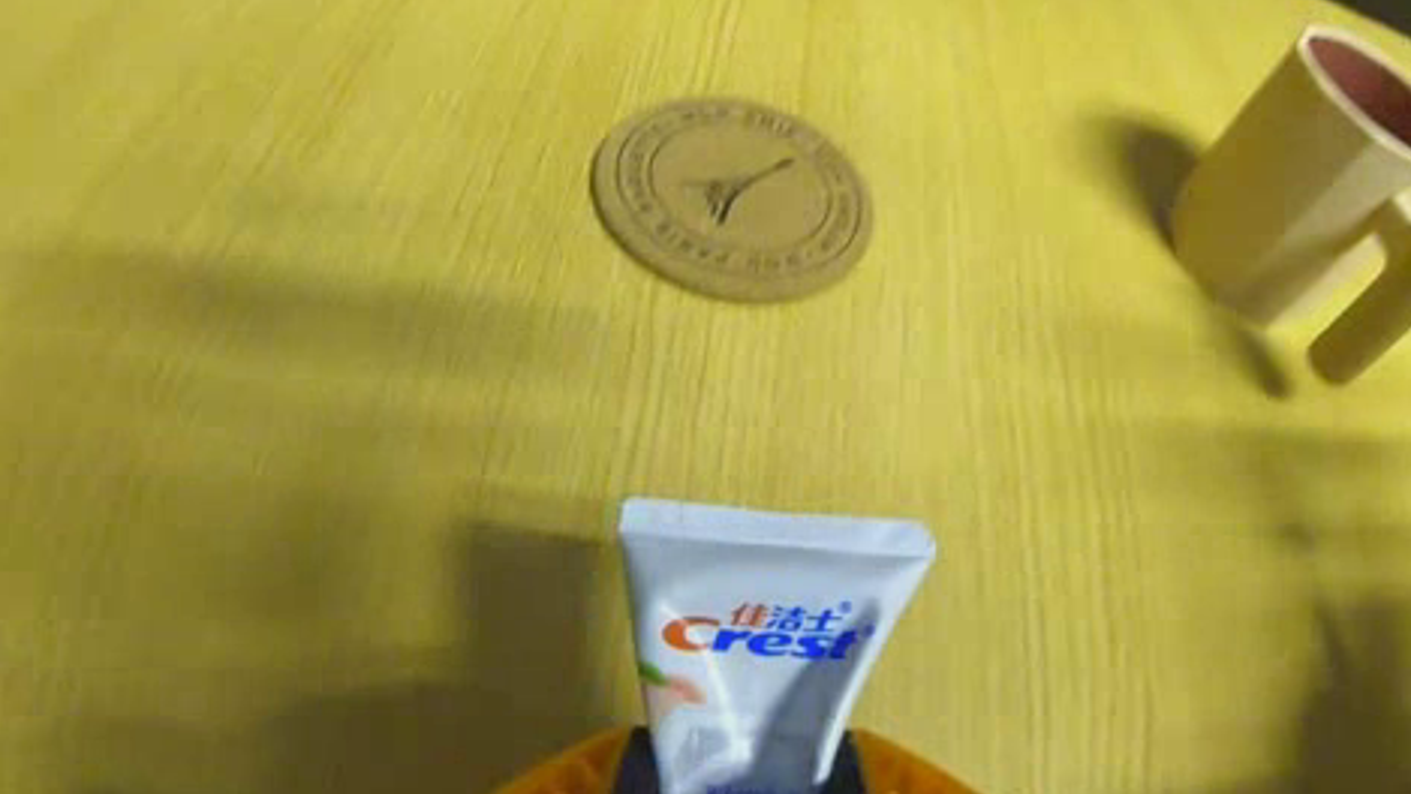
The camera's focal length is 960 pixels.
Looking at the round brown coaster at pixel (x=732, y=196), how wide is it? Around 9.0 cm, I'd say.
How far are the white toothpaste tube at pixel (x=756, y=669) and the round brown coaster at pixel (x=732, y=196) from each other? 20.5 cm or so.
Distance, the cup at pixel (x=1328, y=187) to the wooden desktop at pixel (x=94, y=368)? Looks like 37.4 cm.
